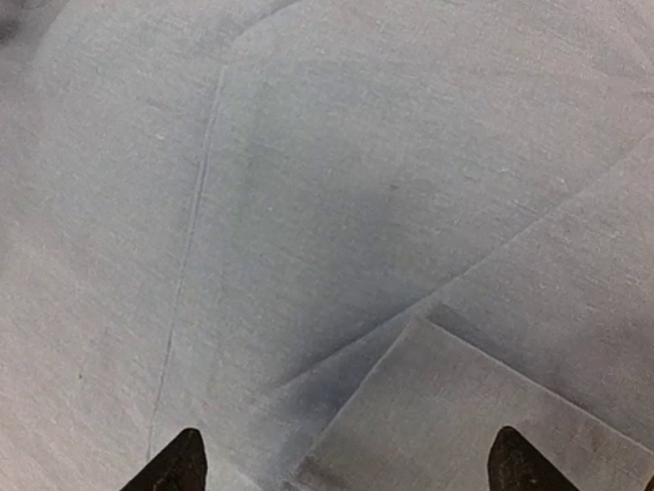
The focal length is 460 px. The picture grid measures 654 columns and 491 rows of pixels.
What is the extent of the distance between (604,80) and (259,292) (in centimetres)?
12.3

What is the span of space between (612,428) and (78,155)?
7.61 inches

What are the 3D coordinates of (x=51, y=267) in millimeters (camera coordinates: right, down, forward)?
(-97, 9, 143)

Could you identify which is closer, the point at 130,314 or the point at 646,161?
the point at 646,161

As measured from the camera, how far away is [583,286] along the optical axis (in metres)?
0.117

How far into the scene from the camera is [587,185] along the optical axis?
4.59 inches

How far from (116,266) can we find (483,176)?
11.5cm

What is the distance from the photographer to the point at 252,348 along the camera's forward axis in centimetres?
13.0

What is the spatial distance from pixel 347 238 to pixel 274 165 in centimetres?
3.0

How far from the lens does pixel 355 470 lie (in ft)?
0.398

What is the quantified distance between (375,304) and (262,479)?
0.064 m

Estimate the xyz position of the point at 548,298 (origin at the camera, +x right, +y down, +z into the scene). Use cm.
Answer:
(6.1, 1.5, 11.8)

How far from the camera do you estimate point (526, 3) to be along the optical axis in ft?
0.402

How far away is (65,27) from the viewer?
147mm

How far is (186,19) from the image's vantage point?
139 millimetres

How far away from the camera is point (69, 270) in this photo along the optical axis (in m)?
0.142

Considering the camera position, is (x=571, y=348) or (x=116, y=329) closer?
(x=571, y=348)

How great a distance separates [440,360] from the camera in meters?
0.121

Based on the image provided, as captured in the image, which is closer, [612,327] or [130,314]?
[612,327]

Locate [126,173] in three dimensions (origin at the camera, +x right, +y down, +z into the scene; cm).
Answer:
(-6.6, -2.3, 14.0)

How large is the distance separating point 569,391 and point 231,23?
6.05 inches
